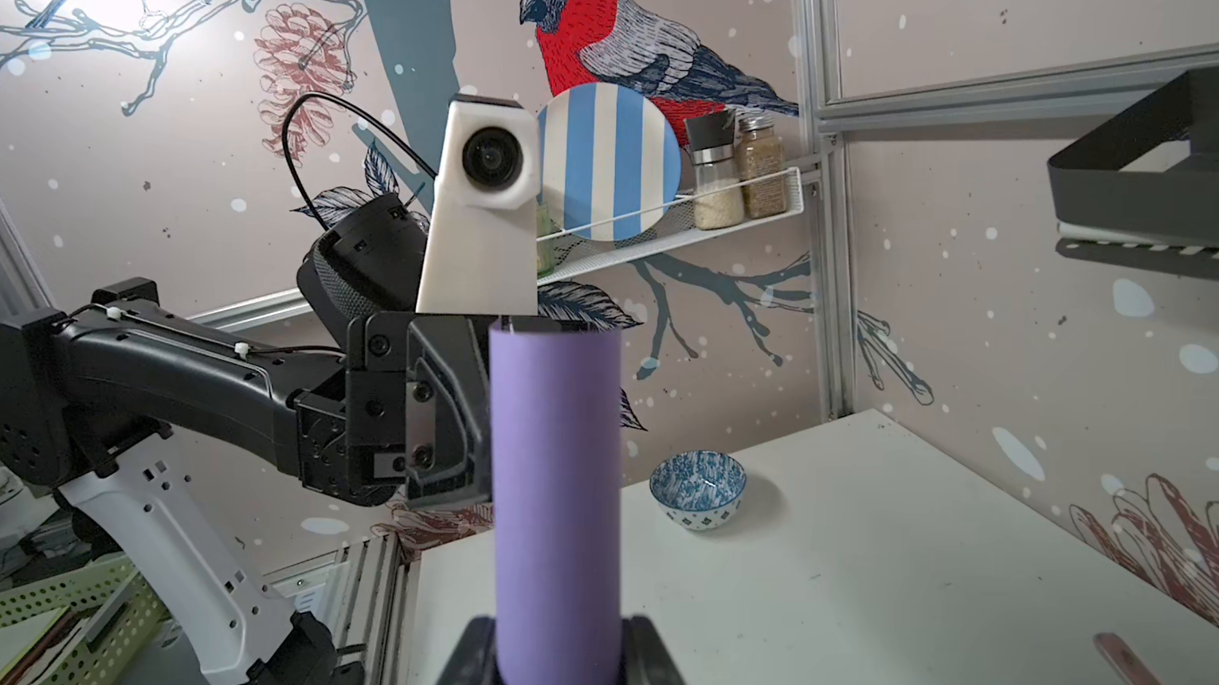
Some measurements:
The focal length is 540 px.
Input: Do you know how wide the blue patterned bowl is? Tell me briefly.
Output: 11.2 centimeters
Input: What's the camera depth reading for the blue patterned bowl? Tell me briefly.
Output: Estimated at 72.5 centimeters.
